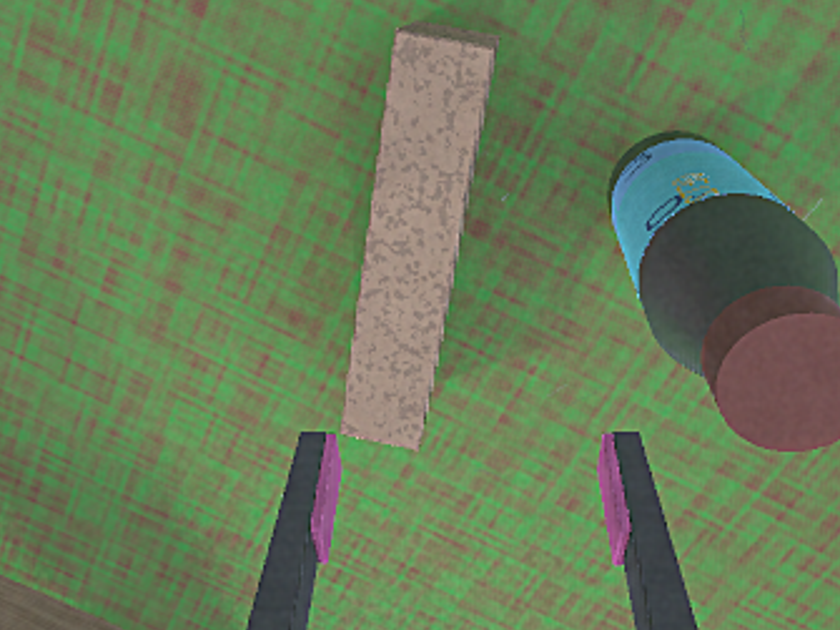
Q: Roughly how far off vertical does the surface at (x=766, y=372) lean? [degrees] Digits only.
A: 90
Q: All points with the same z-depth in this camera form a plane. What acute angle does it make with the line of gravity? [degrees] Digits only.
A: 64
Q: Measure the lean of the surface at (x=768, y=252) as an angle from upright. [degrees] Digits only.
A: 19
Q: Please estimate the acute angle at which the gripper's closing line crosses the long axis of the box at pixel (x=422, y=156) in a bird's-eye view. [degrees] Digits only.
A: 79
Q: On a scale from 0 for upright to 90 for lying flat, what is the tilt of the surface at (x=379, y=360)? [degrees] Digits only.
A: 90
